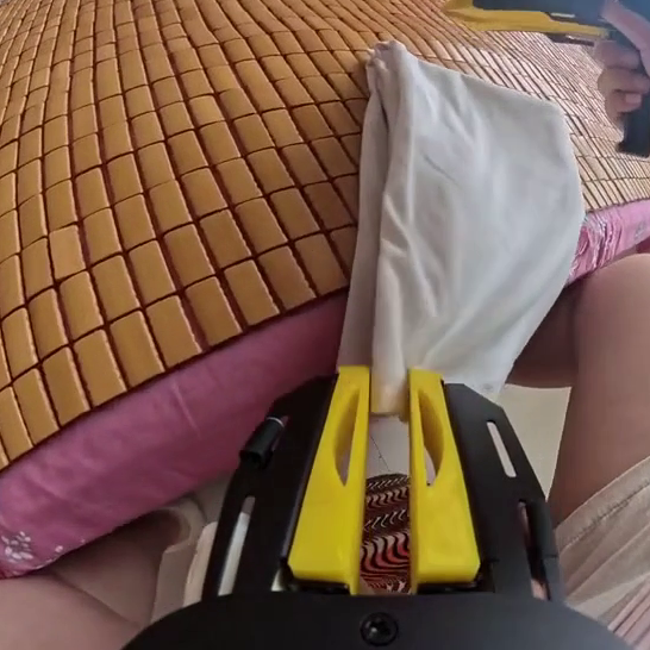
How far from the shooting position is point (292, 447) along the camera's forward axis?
0.280 ft

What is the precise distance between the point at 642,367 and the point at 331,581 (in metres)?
0.335

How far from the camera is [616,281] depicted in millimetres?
298

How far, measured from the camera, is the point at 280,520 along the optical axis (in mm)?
66

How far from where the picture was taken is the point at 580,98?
44.2 cm

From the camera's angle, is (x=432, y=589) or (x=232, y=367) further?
(x=232, y=367)

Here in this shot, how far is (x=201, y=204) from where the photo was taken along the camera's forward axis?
0.695 ft

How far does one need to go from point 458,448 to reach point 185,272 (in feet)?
0.587

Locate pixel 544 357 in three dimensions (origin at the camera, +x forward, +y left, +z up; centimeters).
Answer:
(38.4, -29.3, -3.8)

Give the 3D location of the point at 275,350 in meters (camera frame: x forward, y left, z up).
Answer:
(0.195, 0.029, -0.014)

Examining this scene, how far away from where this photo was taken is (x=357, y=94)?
10.78 inches

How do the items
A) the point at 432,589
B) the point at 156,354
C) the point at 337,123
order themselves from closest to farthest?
the point at 432,589 < the point at 156,354 < the point at 337,123

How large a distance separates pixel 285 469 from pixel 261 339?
0.397 feet

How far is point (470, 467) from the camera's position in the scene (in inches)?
2.84

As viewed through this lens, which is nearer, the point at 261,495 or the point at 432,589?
the point at 432,589

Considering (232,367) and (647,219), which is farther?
(647,219)

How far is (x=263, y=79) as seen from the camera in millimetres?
258

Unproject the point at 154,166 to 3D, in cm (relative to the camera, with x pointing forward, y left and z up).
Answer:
(21.4, 12.4, 11.3)

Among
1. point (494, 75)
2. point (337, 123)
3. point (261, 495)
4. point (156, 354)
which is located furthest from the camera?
point (494, 75)

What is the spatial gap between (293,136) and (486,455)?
25.7 cm

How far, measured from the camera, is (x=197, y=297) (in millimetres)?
192

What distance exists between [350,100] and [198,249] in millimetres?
194

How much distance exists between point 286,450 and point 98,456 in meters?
0.143
